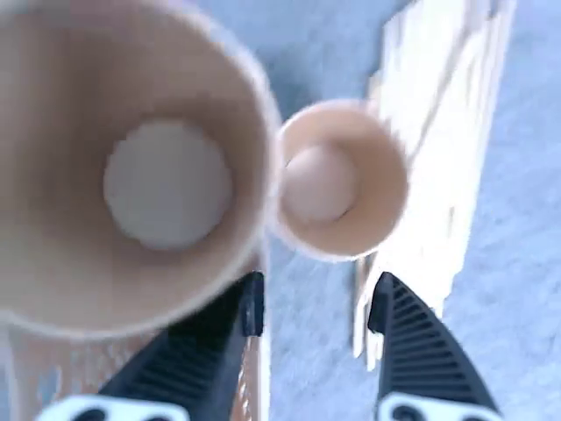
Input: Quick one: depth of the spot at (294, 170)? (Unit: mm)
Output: I'd estimate 263 millimeters.
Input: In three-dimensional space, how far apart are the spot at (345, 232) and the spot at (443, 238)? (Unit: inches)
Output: Straight line: 3.3 inches.
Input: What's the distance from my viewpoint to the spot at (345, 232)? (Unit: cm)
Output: About 22.8 centimeters.
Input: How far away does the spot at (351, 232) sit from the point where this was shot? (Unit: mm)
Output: Depth: 224 millimeters.
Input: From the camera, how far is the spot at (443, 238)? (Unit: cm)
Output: Maybe 26.9 centimeters.
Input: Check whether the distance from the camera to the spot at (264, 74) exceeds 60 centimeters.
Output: No.
